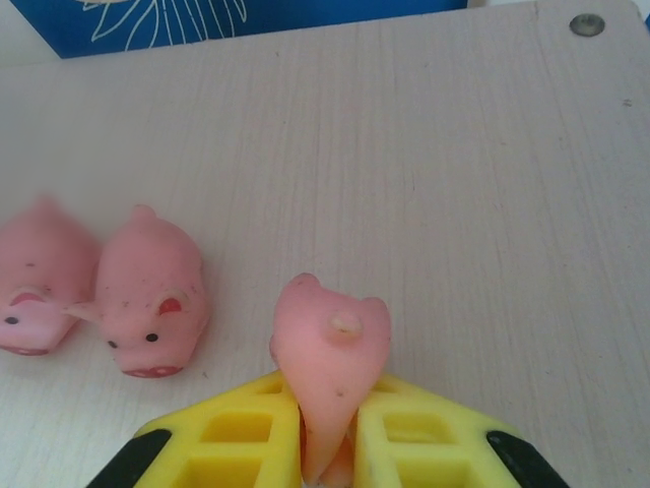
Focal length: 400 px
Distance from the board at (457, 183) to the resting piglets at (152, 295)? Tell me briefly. Approximately 10.2cm.
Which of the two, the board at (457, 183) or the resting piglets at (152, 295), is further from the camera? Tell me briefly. It's the board.
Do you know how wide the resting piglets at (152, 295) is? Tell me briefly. Approximately 3.5cm.
